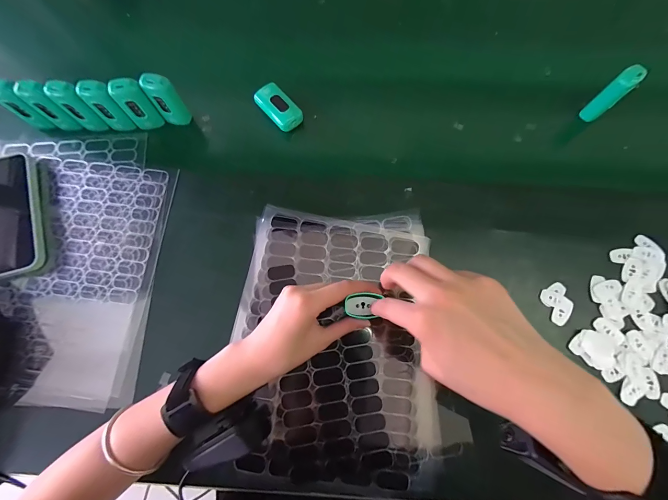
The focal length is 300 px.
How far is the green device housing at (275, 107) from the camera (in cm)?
40.9
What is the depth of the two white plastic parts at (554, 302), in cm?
34.5
